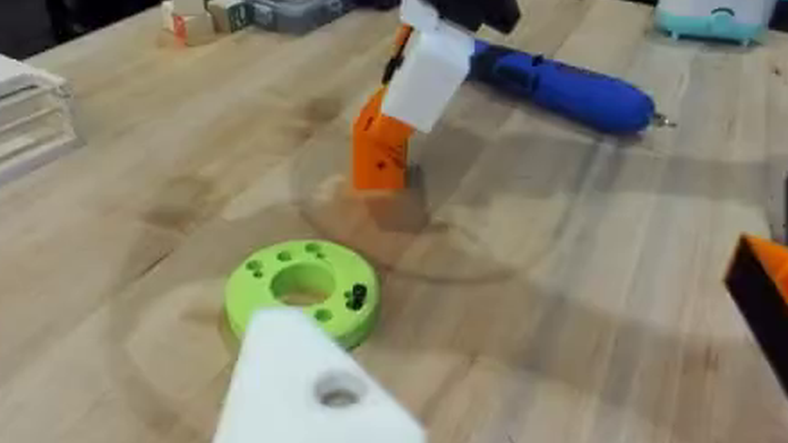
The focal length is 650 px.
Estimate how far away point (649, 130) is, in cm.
60.4
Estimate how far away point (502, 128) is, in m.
0.588
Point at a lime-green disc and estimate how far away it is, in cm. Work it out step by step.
Pixel: (307, 275)
Edge pixels: (226, 284), (378, 299)
Size in the image = sqrt((378 - 226)**2 + (299 - 284)**2) = 153 px
Physical size ~ 8.8 cm
Distance = focal length * physical size / size in the image = 650 * 8.8 / 153 = 37.4 cm
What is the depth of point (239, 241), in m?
0.436
